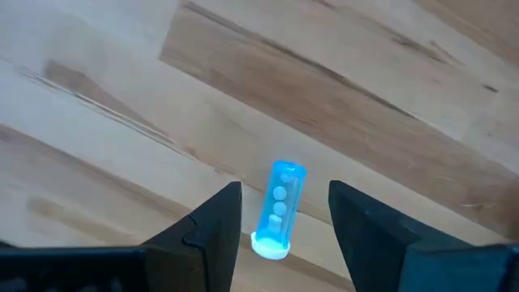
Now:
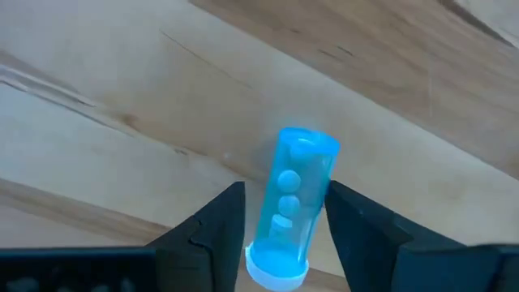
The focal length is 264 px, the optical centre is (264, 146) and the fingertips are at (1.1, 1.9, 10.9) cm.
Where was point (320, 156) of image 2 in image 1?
[297, 178]
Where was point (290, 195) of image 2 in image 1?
[280, 201]
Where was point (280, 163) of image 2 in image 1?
[274, 181]
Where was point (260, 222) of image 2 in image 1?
[262, 219]
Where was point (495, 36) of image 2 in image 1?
[406, 114]
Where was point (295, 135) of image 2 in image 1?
[282, 165]
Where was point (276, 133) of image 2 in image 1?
[272, 164]
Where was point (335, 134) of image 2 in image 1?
[308, 166]
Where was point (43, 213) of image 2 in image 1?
[141, 201]
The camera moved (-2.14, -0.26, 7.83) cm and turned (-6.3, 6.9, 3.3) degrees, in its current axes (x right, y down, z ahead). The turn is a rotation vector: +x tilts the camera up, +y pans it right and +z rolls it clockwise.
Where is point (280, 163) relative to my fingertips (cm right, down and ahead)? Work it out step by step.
Match in image 1: (274, 181)
Lens distortion: small
Corrected for the turn = (274, 181) rotated by (6.3, -6.9, -3.3) degrees = (243, 152)
Disparity in x = 243 - 280 = -37 px
Pixels from centre = 243 - 264 = -21 px
Depth = (focal length * move right - pixels from centre * move ahead) / disparity = (264 * (-2.14) - (-21) * 7.83) / (-37) = (-564.96 - (-164.43)) / (-37) = -400.53 / (-37) = 10.8 cm
Right of the camera = (x - centre x) * depth / focal length = (280 - 264) * 10.8 / 264 = 0.7 cm
Down from the camera = (y - centre y) * depth / focal length = (163 - 146) * 10.8 / 264 = 0.7 cm
Offset = (right, down, depth) - fingertips = (0.7, 0.7, 10.8) - (1.1, 1.9, 10.9) = (-0.4, -1.2, -0.1) cm
If I closed now, would that point be between the fingertips? maybe
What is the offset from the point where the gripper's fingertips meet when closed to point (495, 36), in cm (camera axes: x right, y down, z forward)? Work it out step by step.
Match in image 1: (406, 114)
Lens distortion: small
Corrected for the turn = (406, 114) rotated by (6.3, -6.9, -3.3) degrees = (367, 80)
Disparity in x = 367 - 495 = -128 px
Pixels from centre = 367 - 264 = 103 px
Depth = (focal length * move right - pixels from centre * move ahead) / disparity = (264 * (-2.14) - 103 * 7.83) / (-128) = (-564.96 - 806.49) / (-128) = -1371.45 / (-128) = 10.7 cm
Right of the camera = (x - centre x) * depth / focal length = (495 - 264) * 10.7 / 264 = 9.4 cm
Down from the camera = (y - centre y) * depth / focal length = (36 - 146) * 10.7 / 264 = -4.5 cm
Offset = (right, down, depth) - fingertips = (9.4, -4.5, 10.7) - (1.1, 1.9, 10.9) = (8.3, -6.4, -0.2) cm
If I closed now, would that point be between the fingertips? no
